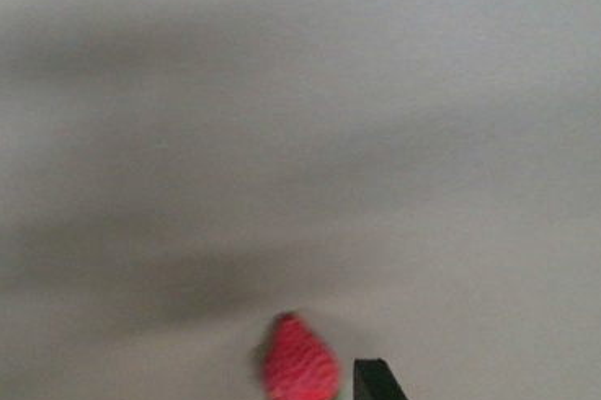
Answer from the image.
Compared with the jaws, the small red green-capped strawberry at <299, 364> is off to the right.
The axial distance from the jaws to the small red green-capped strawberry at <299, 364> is 77 millimetres.
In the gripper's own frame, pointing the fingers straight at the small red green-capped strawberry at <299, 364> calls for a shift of 46 millimetres to the right and 38 millimetres down.
